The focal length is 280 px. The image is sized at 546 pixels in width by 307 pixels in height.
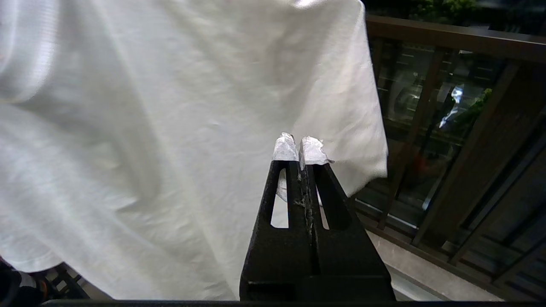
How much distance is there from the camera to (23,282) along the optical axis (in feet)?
1.651

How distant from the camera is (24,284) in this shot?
1.654 feet

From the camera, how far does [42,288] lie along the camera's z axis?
0.533 meters
